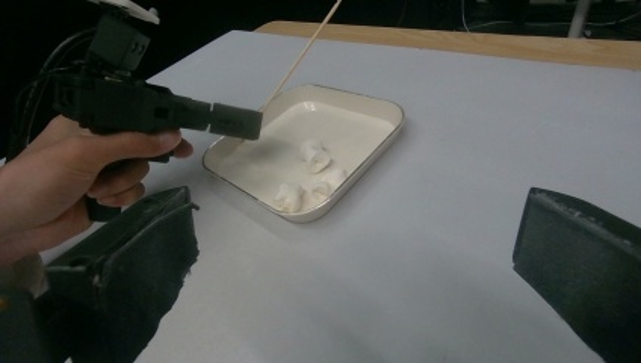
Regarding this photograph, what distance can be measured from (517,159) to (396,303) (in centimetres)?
14.4

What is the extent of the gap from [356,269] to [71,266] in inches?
6.84

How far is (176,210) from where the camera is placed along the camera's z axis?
0.08 m

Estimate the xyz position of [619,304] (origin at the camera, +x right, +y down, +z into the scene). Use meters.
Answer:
(0.057, 0.023, 0.062)

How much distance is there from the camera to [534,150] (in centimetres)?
24.3

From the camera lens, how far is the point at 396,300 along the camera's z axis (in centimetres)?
19.0

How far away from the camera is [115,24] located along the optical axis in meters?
0.22

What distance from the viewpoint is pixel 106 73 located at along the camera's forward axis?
22.4 centimetres

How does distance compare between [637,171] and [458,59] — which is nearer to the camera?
[637,171]

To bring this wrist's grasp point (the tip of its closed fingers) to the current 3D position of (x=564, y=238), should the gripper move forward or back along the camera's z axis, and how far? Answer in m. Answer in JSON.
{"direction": "back", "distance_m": 0.041}

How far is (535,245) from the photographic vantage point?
7.9cm

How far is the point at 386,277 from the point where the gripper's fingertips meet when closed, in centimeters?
10.7

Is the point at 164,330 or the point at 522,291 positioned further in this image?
the point at 164,330

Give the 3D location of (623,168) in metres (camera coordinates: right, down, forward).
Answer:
(0.201, -0.009, 0.215)

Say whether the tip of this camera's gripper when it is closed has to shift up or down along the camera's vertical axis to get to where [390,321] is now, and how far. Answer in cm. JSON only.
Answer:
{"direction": "down", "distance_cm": 6.9}

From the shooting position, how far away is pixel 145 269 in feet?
0.22

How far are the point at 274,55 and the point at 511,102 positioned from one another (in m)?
0.33

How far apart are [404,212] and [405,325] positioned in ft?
0.26

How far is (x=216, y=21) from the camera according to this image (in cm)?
102.6

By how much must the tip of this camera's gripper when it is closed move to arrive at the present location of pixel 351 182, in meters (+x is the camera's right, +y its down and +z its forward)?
(0.015, -0.008, 0.134)

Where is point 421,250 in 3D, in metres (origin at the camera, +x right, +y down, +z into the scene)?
(0.065, 0.043, 0.209)

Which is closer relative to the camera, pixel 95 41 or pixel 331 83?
pixel 95 41

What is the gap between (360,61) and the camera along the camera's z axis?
0.41m

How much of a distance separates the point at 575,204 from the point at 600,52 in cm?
37.0

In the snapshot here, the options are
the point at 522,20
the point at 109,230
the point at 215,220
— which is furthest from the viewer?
the point at 522,20

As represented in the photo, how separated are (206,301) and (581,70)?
14.62 inches

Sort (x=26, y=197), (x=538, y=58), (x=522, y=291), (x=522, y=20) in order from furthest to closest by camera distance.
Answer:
(x=522, y=20) > (x=538, y=58) > (x=26, y=197) > (x=522, y=291)
